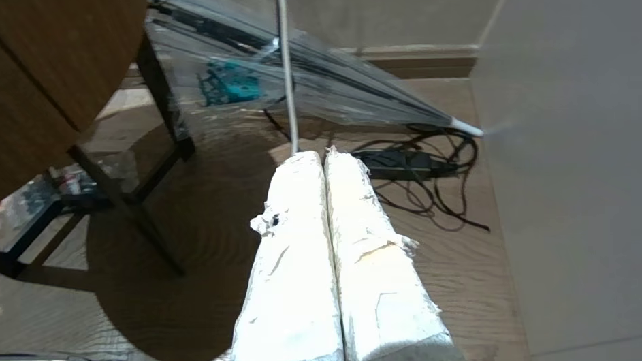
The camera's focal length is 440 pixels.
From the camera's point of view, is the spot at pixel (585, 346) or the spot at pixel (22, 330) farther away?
the spot at pixel (22, 330)

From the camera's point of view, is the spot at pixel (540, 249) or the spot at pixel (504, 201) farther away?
the spot at pixel (504, 201)

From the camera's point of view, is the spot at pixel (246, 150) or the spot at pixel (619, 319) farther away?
the spot at pixel (246, 150)

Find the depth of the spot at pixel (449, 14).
760 millimetres

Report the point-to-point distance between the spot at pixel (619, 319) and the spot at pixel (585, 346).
77 millimetres

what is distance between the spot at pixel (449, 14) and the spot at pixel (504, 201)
325 millimetres

